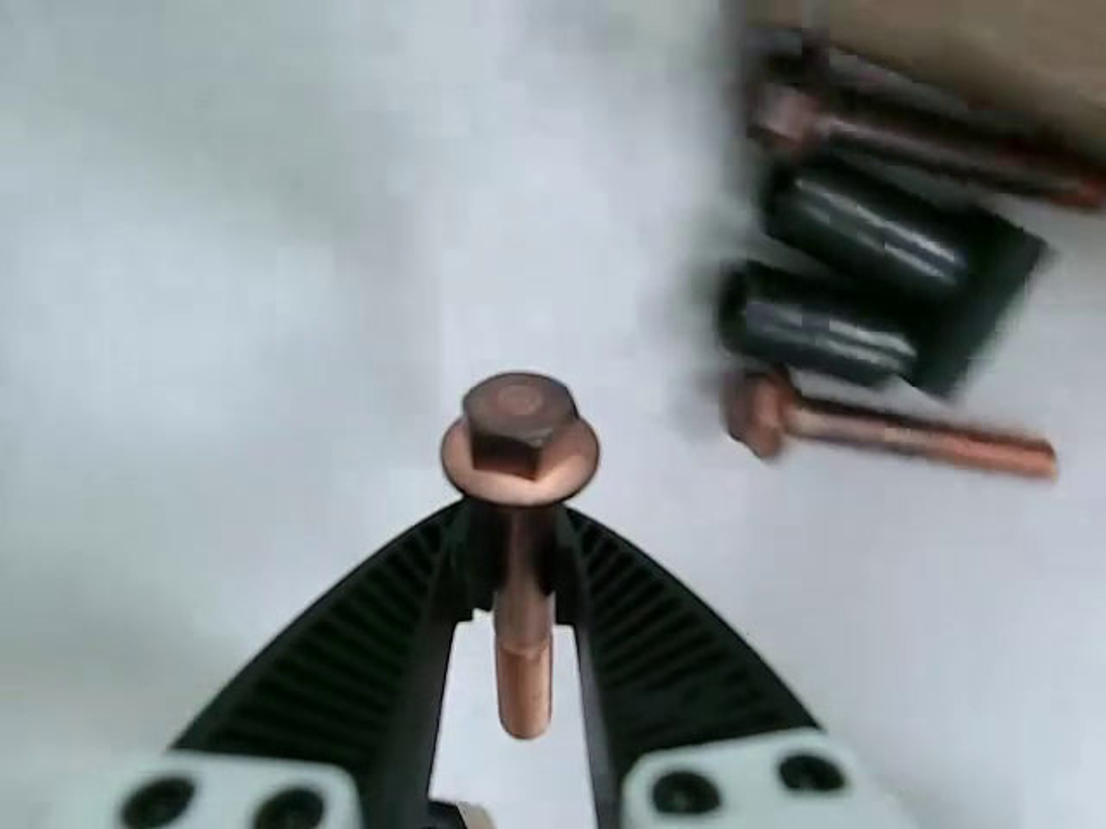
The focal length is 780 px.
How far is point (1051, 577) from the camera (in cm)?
19.7
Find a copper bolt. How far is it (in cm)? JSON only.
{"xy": [766, 406], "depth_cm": 16.6}
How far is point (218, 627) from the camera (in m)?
0.208
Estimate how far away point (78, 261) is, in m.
0.168
